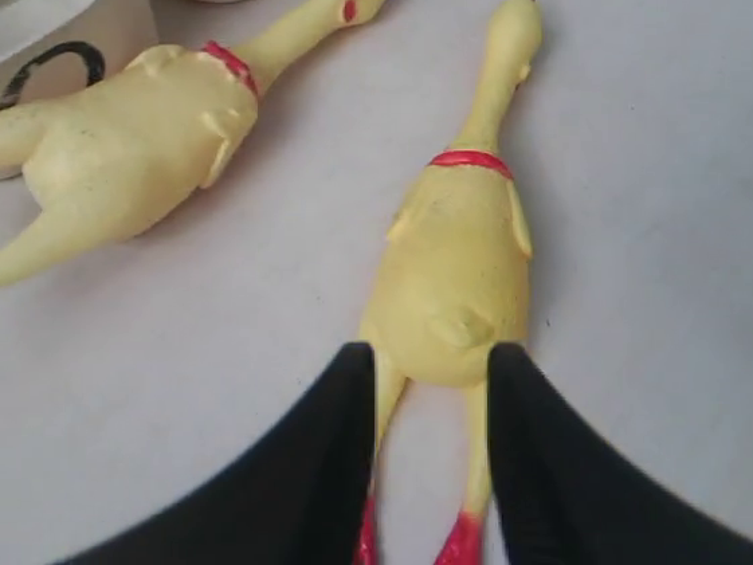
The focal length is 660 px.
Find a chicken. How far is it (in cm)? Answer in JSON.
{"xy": [114, 152], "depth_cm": 32.6}
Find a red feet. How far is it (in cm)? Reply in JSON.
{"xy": [466, 532], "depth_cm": 32.5}
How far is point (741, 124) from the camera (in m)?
0.476
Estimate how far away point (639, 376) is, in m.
0.382
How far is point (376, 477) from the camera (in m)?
0.340
